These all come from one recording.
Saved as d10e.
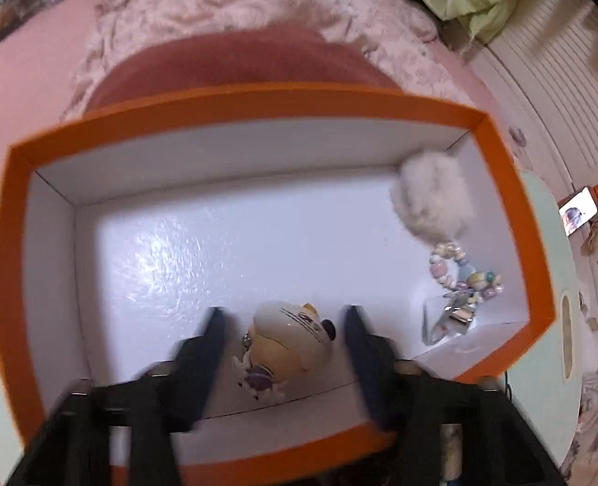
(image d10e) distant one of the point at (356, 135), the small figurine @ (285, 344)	the point at (356, 135)
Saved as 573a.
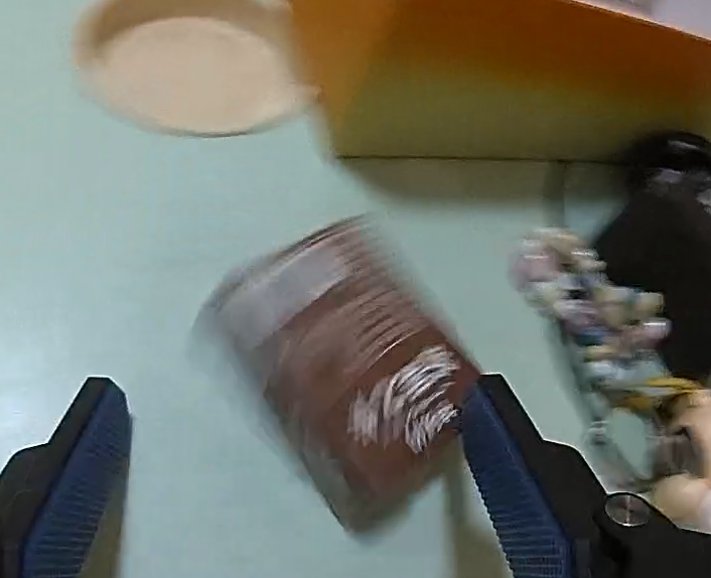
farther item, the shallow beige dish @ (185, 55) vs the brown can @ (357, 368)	the shallow beige dish
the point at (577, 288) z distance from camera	0.174 m
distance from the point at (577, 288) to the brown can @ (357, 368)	0.086 m
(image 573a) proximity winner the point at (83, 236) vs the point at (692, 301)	the point at (83, 236)
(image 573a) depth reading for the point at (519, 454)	0.095 m
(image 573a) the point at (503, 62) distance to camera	0.148 m
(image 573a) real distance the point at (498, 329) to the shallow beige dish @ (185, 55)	0.126 m
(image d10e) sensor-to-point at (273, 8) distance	0.294 m
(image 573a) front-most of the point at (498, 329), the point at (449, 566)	the point at (449, 566)
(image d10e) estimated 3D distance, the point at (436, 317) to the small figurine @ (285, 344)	0.104 m
